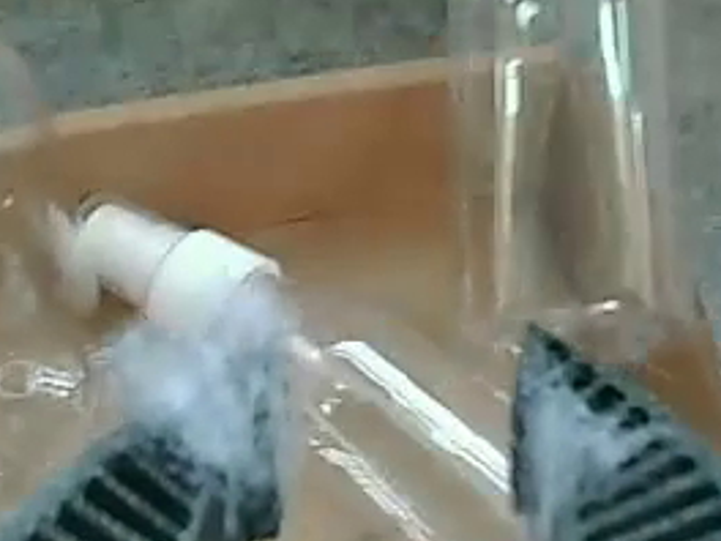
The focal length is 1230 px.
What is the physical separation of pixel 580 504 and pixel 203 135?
0.511ft

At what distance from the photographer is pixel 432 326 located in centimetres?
25.5

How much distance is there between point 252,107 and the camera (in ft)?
0.800

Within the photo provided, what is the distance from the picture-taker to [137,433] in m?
0.111

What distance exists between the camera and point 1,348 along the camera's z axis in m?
0.239

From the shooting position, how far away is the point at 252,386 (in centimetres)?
10.8

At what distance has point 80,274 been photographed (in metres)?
0.248

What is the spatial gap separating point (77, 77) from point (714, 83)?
0.509 feet

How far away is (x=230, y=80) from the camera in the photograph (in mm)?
300

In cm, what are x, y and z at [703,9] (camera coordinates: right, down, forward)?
(8.7, -6.6, 31.1)

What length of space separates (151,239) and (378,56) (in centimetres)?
8.8

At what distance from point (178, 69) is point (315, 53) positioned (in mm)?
34

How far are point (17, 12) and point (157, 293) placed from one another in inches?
4.41

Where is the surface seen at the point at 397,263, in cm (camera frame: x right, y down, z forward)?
(0.8, -0.1, 26.3)

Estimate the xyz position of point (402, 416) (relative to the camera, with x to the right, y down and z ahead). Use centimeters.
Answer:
(0.8, 2.9, 24.4)

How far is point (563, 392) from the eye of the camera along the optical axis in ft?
0.368

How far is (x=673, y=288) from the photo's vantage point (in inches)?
9.08
